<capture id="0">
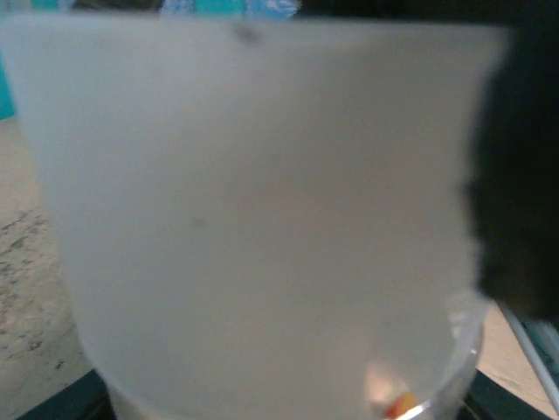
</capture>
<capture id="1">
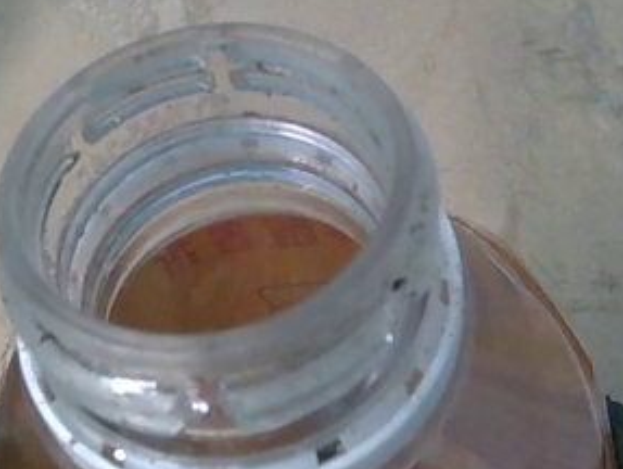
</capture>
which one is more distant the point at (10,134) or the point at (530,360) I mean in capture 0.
point at (10,134)
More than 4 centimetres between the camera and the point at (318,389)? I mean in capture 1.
yep
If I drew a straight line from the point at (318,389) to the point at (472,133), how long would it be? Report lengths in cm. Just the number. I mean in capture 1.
22.4
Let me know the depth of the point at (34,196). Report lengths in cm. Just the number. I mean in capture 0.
37.3
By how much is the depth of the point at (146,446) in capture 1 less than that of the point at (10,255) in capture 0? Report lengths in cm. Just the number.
21.9
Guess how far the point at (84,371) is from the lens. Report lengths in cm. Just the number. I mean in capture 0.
20.7
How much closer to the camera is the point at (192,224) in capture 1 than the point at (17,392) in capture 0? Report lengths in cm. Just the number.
9.4
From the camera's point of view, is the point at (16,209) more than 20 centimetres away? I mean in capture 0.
yep
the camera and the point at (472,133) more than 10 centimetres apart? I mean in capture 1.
yep
